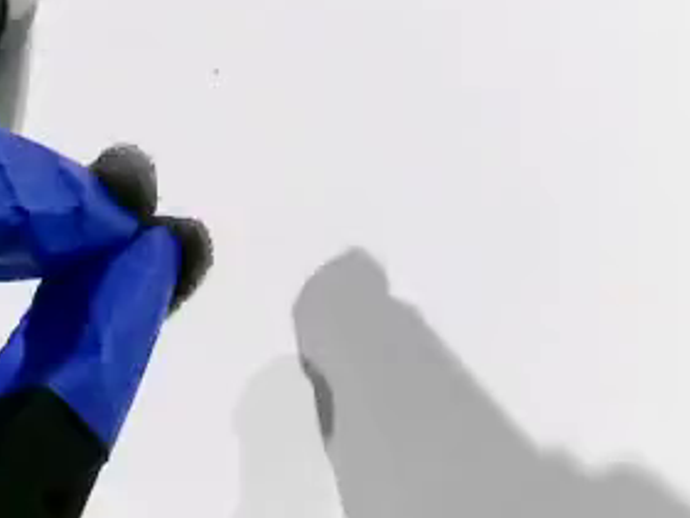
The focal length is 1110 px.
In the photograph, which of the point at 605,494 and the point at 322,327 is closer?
the point at 605,494

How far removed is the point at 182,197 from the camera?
18.5 cm

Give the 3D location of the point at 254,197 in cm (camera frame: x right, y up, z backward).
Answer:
(-1.4, 0.9, -16.8)

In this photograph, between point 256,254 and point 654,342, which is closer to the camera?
point 654,342

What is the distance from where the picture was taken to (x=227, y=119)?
17.6 cm

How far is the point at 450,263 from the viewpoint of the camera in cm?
13.4

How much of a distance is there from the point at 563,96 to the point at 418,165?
0.023 m

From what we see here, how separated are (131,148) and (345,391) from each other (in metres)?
0.076

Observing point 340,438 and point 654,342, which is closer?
point 654,342

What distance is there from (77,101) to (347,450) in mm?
110

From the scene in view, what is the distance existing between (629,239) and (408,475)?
42 mm

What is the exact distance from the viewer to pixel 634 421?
11.4 centimetres

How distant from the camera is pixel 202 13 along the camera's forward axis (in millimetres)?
185

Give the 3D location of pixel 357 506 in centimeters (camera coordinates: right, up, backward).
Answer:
(0.1, -3.1, -14.4)

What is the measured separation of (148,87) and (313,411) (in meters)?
0.076

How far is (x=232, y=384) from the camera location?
0.169 metres

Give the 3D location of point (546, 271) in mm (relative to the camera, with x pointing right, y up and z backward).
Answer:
(22, -1, -123)

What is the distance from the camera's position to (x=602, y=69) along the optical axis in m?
0.119

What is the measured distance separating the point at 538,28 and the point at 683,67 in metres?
0.020

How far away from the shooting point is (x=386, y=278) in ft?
0.469

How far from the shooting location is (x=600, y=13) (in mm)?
119
